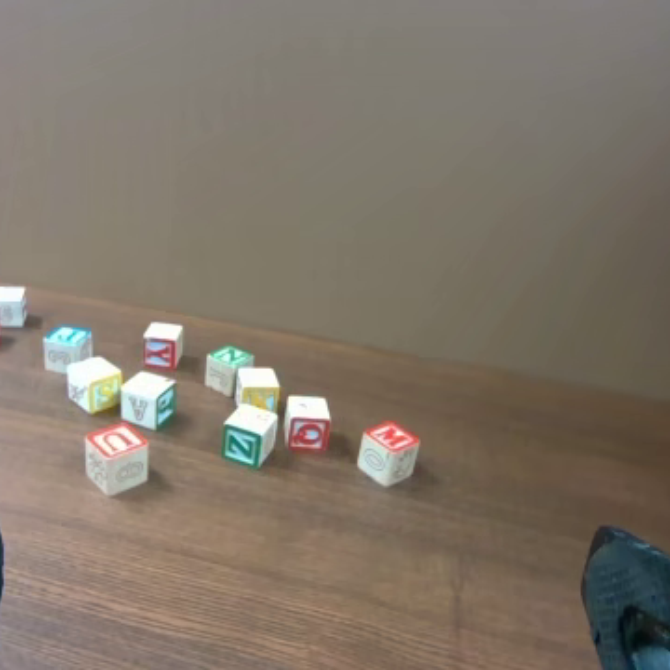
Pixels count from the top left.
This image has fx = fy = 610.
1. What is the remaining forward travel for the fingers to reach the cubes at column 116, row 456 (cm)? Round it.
24 centimeters
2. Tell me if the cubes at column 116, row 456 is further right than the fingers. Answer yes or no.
no
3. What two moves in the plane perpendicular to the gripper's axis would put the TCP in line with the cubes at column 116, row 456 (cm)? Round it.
left: 11 centimeters; down: 16 centimeters
